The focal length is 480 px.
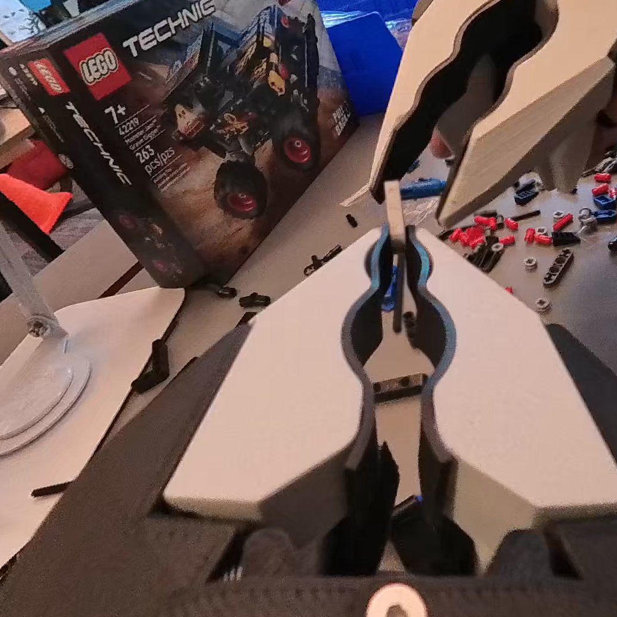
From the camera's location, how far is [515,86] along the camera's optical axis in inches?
4.93

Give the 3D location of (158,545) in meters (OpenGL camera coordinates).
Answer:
(-0.017, -0.029, -0.066)

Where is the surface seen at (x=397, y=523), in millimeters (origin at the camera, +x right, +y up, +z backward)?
(37, -82, -188)

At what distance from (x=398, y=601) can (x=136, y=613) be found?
1.13 inches

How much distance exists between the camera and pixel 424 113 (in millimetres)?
145

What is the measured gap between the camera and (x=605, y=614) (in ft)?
0.151

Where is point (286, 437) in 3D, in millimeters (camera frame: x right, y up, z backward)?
(-2, -19, -76)

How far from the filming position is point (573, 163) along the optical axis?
0.155m

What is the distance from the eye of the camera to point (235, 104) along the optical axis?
0.394 m

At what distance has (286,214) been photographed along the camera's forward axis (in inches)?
17.97

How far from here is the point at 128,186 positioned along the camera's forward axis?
0.357m

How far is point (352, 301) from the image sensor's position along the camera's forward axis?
10.1 centimetres

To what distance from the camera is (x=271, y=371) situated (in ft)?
0.288
